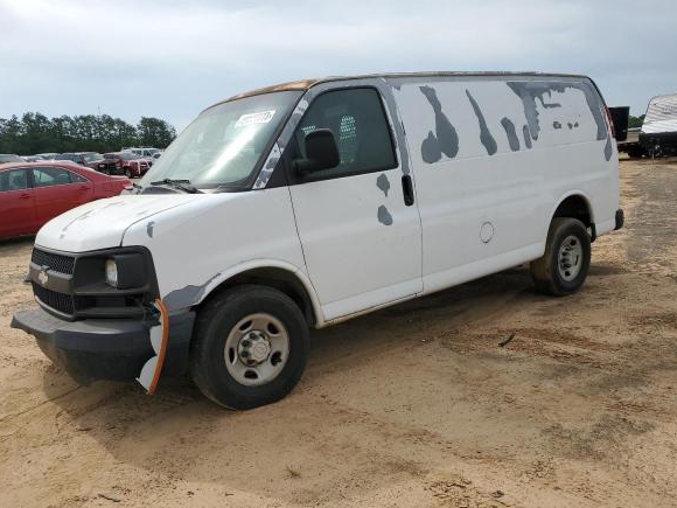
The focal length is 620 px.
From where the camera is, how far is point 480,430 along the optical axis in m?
3.55

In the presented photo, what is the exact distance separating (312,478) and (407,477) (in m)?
0.49

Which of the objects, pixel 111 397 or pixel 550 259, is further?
pixel 550 259

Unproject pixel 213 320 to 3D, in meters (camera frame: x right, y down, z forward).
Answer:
(-0.74, 0.39, 3.65)

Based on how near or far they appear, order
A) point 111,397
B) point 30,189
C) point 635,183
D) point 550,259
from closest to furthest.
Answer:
1. point 111,397
2. point 550,259
3. point 30,189
4. point 635,183

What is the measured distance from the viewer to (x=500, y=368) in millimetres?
4474

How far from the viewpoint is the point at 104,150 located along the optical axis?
78.2 meters

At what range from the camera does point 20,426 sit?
12.9 feet

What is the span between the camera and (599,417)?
363 centimetres

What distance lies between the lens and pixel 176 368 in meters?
3.59

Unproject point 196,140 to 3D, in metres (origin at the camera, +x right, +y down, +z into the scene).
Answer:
(-1.07, -0.86, 4.67)

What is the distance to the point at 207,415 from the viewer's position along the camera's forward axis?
393 cm

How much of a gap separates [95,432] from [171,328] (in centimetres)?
94

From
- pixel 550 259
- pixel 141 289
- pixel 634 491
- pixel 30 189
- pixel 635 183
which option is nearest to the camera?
pixel 634 491

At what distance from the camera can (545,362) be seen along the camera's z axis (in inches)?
179

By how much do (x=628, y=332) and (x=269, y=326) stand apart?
3.06m

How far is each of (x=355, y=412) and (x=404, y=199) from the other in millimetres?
1614

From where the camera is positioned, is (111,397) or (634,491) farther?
(111,397)

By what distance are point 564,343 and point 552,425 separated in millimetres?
1515

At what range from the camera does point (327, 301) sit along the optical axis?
4.20 m

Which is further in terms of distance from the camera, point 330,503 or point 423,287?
point 423,287

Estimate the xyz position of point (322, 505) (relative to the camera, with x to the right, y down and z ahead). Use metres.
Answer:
(-0.08, 1.19, 2.92)

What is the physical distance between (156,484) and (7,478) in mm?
874
